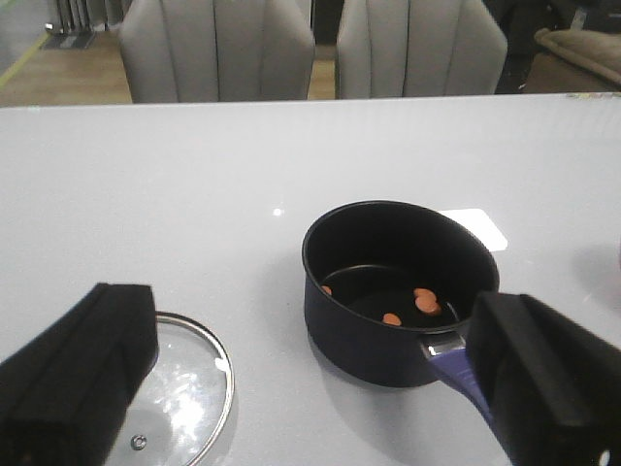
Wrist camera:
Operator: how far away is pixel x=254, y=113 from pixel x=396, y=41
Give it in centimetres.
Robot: about 67.4 centimeters
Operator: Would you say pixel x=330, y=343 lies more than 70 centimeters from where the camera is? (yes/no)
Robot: no
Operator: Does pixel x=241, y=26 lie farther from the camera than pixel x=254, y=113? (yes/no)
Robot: yes
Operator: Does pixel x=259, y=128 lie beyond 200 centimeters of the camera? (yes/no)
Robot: no
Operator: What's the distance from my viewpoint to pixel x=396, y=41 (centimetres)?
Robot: about 134.4 centimeters
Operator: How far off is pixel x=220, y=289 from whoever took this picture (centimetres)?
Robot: about 49.3 centimeters
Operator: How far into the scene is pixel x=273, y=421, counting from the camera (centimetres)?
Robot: about 38.2 centimeters
